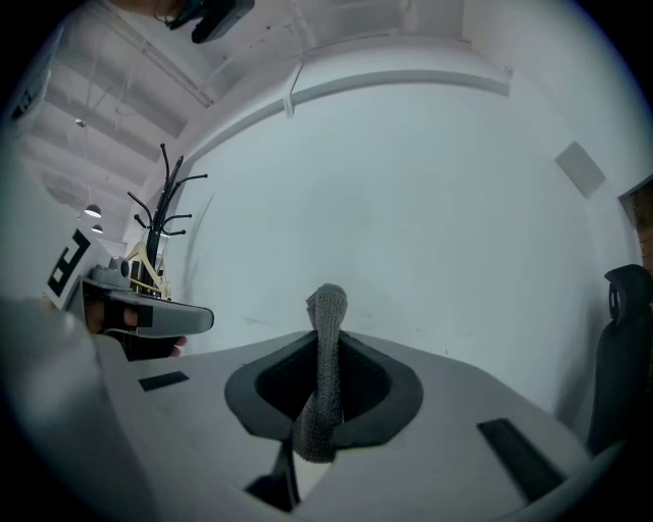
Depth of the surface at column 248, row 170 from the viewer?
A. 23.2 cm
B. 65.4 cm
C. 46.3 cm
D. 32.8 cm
B
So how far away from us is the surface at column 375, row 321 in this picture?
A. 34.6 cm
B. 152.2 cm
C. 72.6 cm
A
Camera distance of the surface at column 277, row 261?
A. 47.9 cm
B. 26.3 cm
A
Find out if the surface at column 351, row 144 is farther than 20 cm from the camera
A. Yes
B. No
A
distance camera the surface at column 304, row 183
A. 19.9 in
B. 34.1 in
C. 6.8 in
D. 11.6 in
A
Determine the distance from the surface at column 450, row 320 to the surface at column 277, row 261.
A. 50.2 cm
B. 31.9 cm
A
